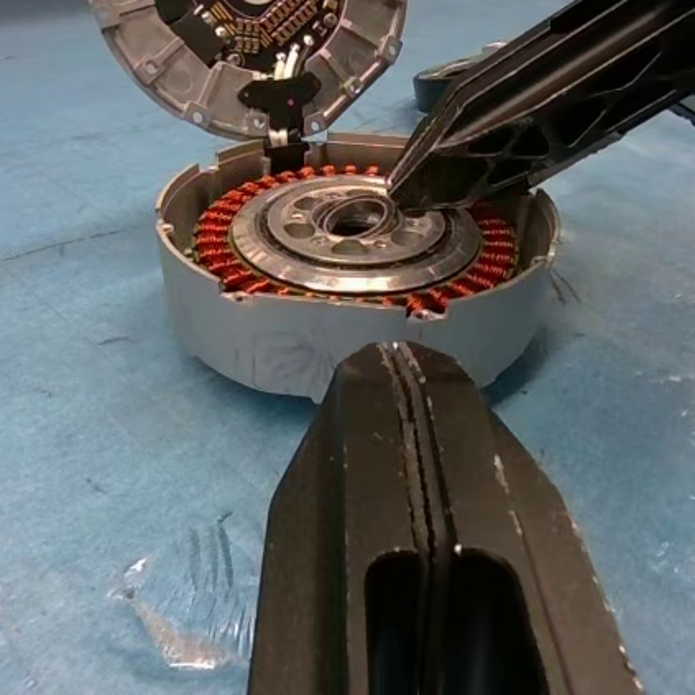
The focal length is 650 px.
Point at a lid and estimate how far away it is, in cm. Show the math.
Pixel: (253, 20)
Edges: (99, 22), (403, 22)
Size in pixels = 403 - 99 = 304 px
True size ~ 8.4 cm
Distance = focal length * true size / size in pixels = 650 * 8.4 / 304 = 18.0 cm
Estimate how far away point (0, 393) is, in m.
0.14
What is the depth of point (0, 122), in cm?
29.0
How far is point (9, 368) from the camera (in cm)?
15.2
